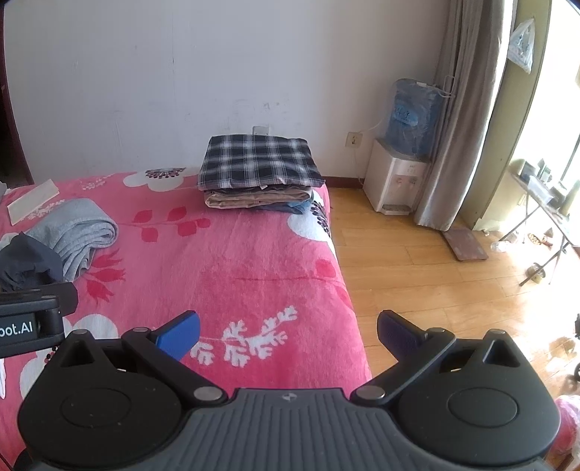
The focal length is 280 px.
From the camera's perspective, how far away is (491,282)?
3.541ft

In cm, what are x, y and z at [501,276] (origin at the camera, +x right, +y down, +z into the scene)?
(107.9, 19.6, 111.6)

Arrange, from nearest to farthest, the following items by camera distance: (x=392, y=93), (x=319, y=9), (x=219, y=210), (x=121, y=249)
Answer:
(x=121, y=249), (x=219, y=210), (x=319, y=9), (x=392, y=93)

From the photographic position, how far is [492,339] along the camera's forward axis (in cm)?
7.1

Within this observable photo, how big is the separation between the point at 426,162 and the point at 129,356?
1.363 metres

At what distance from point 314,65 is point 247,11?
396mm

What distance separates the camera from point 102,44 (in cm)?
86.6

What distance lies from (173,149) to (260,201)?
100.6cm

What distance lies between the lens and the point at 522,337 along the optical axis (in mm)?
861

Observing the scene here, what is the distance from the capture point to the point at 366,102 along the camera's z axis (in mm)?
1203

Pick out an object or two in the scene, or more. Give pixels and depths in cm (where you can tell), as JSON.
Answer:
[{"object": "folding stand", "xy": [545, 208]}, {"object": "water dispenser", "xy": [402, 155]}, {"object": "curtain", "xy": [459, 110], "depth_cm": 93.0}, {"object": "folded black-and-white plaid shirt", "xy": [256, 161], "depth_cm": 54.7}, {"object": "light grey garment", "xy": [74, 225], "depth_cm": 40.7}]

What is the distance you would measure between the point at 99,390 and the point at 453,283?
1.293 meters

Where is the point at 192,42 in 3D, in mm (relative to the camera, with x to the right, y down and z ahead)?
(-430, -858, 966)

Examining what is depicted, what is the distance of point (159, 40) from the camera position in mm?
929

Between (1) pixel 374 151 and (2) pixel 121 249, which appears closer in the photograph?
(2) pixel 121 249

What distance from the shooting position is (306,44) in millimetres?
1018

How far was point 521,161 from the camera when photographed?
1020 mm

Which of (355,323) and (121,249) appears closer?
(355,323)
